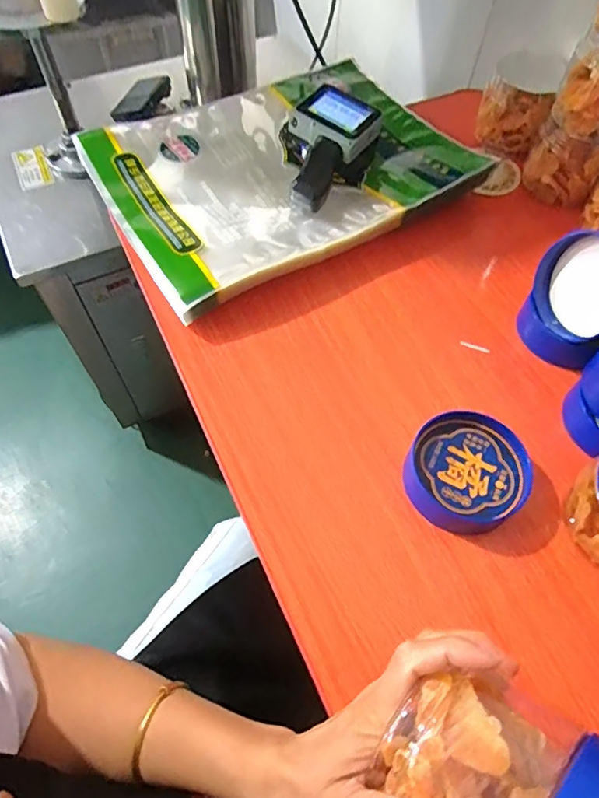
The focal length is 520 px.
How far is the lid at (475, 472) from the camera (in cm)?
42.0
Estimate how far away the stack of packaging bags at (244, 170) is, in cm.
59.0
